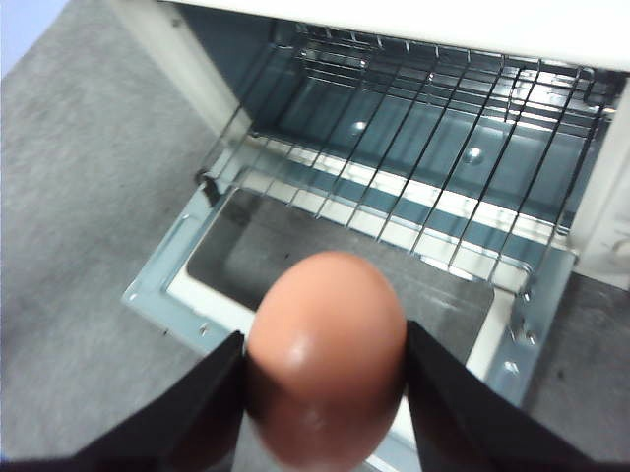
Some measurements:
At what distance from the camera does point (572, 284) appear?

30.4 cm

Which one is closer to the lens, point (276, 25) or the reddish-brown egg at (325, 355), in this image?

the reddish-brown egg at (325, 355)

Looking at this photo, what's the depth of point (579, 298)?

29.9 cm

Compare point (534, 384) with point (455, 18): which one is closer to the camera?

point (455, 18)

Tell me the distance between the camera and point (375, 331).

10.3 cm

How far away does point (141, 168) sit from the point where this was shot?

48.1 cm

How far is point (141, 168) away from the reddish-brown egg at (325, 355)?

44.1 cm

